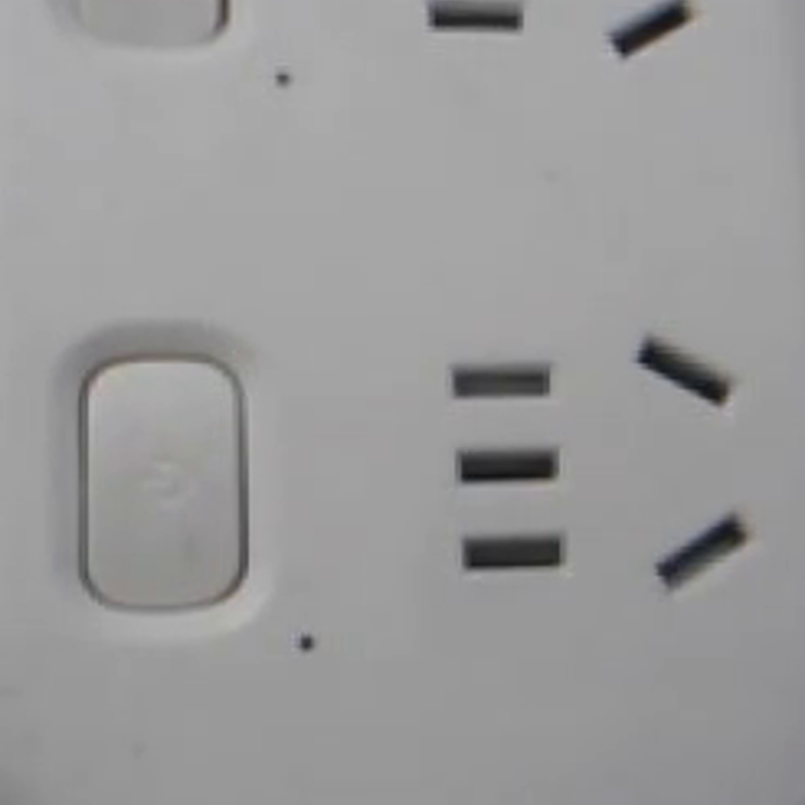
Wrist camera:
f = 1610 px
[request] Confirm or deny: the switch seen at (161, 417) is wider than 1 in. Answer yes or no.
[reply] no
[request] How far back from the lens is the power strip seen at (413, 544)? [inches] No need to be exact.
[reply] That's 4 in.
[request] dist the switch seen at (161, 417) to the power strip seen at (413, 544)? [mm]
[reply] Best guess: 20 mm.
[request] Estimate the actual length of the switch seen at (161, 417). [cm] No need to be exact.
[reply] Best guess, 2 cm.
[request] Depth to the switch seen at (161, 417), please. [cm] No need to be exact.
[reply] Roughly 11 cm.
